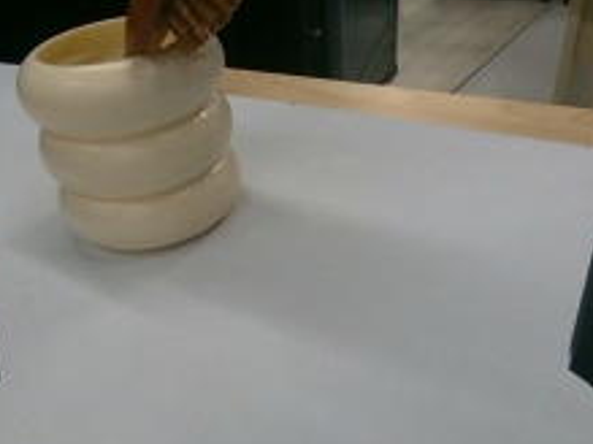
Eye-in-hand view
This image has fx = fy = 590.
Operator: Which has more distance from the camera: the surface at <491, 90> or the surface at <556, 426>?
Robot: the surface at <491, 90>
Operator: I want the one farther from the camera, the surface at <144, 123> or the surface at <504, 77>.
Robot: the surface at <504, 77>
Operator: Estimate depth: the holder at <131, 139>.
Robot: 27.0 cm
Operator: Could you estimate how far the surface at <253, 204> is from the camera?
Robot: 33.8 cm
